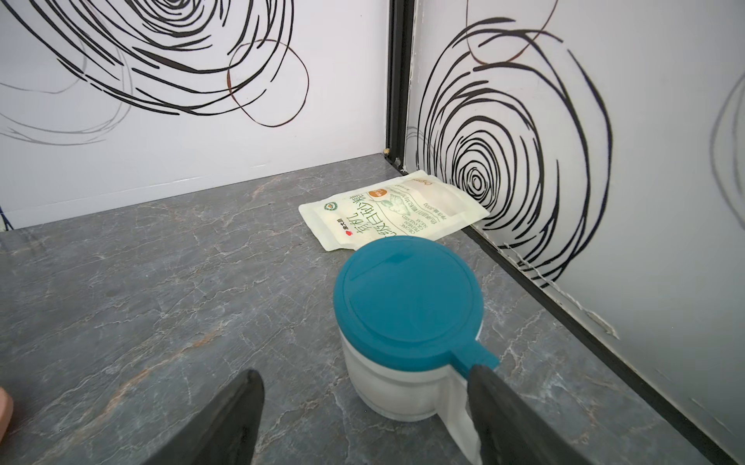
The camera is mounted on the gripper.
**Hey, is the hand aimed at the teal lid @ (406, 297) to within about 1.7 inches?**
yes

**The teal lid @ (406, 297) is how far from the camera in inches? Number only.**
5.6

